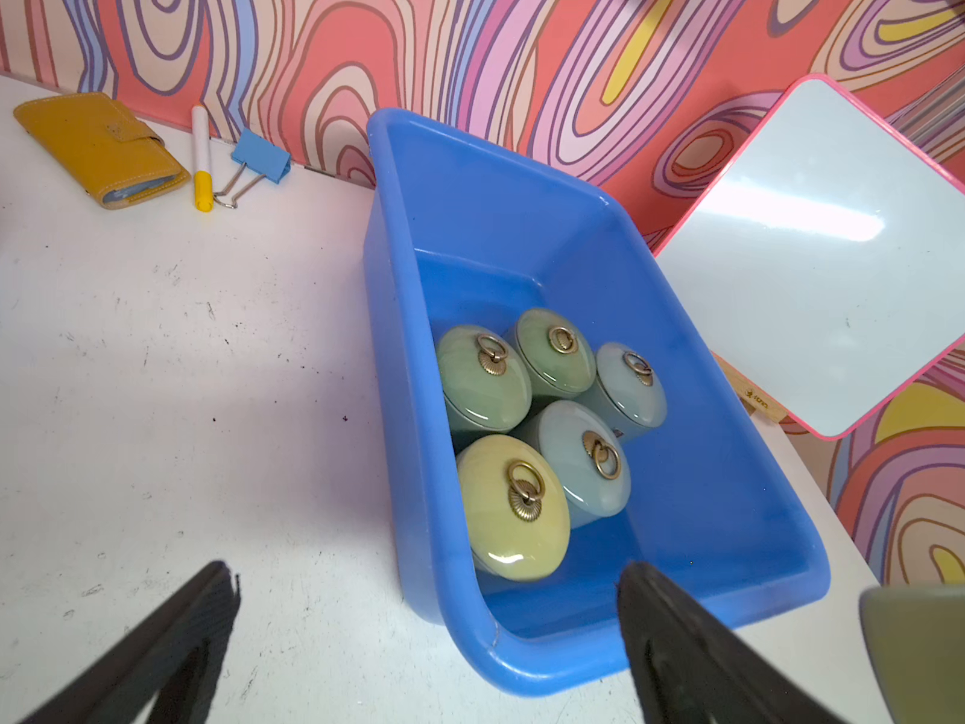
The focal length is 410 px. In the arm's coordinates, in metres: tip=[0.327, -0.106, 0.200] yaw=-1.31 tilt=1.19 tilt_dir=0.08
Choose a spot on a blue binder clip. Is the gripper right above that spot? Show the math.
Blue binder clip: pixel (256, 154)
Where the gripper would land: (287, 656)
Error right in the picture ≈ -0.118 m
Error up in the picture ≈ 0.392 m
Picture right, in the arm's axes = (cos(yaw), sin(yaw)) = (cos(-1.31), sin(-1.31)) = (0.258, -0.966)
Picture up, in the arm's axes = (-sin(yaw), cos(yaw)) = (0.966, 0.258)
Move = error right · picture right + error up · picture up = -0.118 · (0.258, -0.966) + 0.392 · (0.966, 0.258) = (0.348, 0.215) m
Goal = tip + move = (0.327, -0.106) + (0.348, 0.215) = (0.675, 0.109) m
Length of the move = √(0.348² + 0.215²) = 0.409 m
Lined up (within 0.02 m)? 0.409 ≥ 0.02, so no
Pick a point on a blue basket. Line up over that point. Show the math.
Blue basket: pixel (493, 237)
Where the gripper would land: (287, 656)
Error right in the picture ≈ 0.146 m
Error up in the picture ≈ 0.373 m
Picture right, in the arm's axes = (cos(yaw), sin(yaw)) = (cos(-1.31), sin(-1.31)) = (0.258, -0.966)
Picture up, in the arm's axes = (-sin(yaw), cos(yaw)) = (0.966, 0.258)
Move = error right · picture right + error up · picture up = 0.146 · (0.258, -0.966) + 0.373 · (0.966, 0.258) = (0.398, -0.045) m
Goal = tip + move = (0.327, -0.106) + (0.398, -0.045) = (0.725, -0.151) m
Length of the move = √(0.398² + (-0.045)²) = 0.401 m
Lined up already (within 0.02 m)? 0.401 ≥ 0.02, so no
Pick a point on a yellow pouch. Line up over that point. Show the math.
Yellow pouch: pixel (83, 127)
Where the gripper would land: (287, 656)
Error right in the picture ≈ -0.238 m
Error up in the picture ≈ 0.325 m
Picture right, in the arm's axes = (cos(yaw), sin(yaw)) = (cos(-1.31), sin(-1.31)) = (0.258, -0.966)
Picture up, in the arm's axes = (-sin(yaw), cos(yaw)) = (0.966, 0.258)
Move = error right · picture right + error up · picture up = -0.238 · (0.258, -0.966) + 0.325 · (0.966, 0.258) = (0.253, 0.314) m
Goal = tip + move = (0.327, -0.106) + (0.253, 0.314) = (0.580, 0.208) m
Length of the move = √(0.253² + 0.314²) = 0.403 m
Lined up already (within 0.02 m)? 0.403 ≥ 0.02, so no
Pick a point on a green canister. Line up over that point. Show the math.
Green canister: pixel (481, 368)
Where the gripper would land: (287, 656)
Error right in the picture ≈ 0.081 m
Error up in the picture ≈ 0.146 m
Picture right, in the arm's axes = (cos(yaw), sin(yaw)) = (cos(-1.31), sin(-1.31)) = (0.258, -0.966)
Picture up, in the arm's axes = (-sin(yaw), cos(yaw)) = (0.966, 0.258)
Move = error right · picture right + error up · picture up = 0.081 · (0.258, -0.966) + 0.146 · (0.966, 0.258) = (0.162, -0.041) m
Goal = tip + move = (0.327, -0.106) + (0.162, -0.041) = (0.489, -0.147) m
Length of the move = √(0.162² + (-0.041)²) = 0.167 m
Lined up already (within 0.02 m)? 0.167 ≥ 0.02, so no
